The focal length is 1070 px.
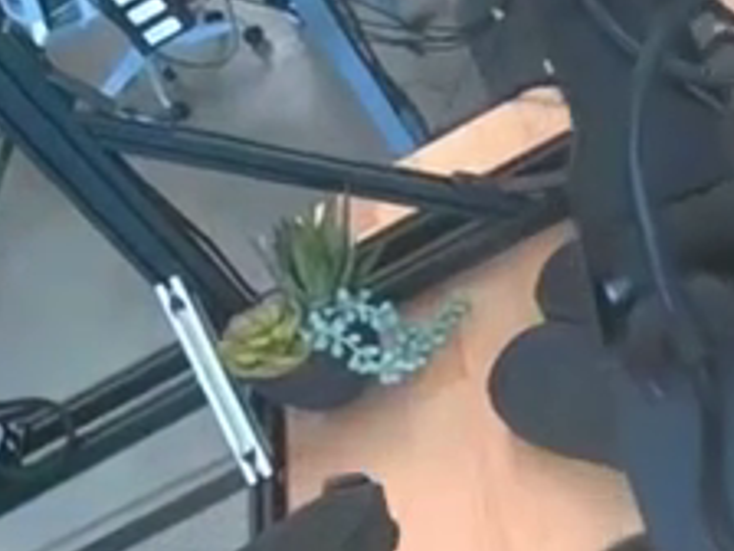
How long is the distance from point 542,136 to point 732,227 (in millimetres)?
519

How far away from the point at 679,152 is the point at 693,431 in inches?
4.86

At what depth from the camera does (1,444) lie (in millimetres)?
886

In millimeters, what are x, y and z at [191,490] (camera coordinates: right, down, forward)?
(-343, 435, 2234)

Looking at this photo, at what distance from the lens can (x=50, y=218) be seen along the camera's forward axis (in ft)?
11.747

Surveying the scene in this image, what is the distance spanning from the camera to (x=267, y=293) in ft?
2.515

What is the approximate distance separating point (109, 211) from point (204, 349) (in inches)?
4.22

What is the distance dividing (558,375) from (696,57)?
27.8 cm

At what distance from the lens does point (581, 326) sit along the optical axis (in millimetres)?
635

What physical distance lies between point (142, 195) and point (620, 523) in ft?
1.249

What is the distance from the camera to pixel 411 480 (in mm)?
664

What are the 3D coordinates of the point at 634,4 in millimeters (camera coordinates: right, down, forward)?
(93, -94, 369)

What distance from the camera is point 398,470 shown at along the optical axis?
67.8 centimetres

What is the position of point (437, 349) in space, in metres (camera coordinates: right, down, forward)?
(0.050, 0.051, 0.742)

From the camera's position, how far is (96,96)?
717mm

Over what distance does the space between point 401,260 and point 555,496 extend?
0.264 m

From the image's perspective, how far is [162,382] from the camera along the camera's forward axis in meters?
0.871

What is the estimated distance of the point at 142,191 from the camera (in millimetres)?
740

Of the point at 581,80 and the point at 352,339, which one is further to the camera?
the point at 352,339
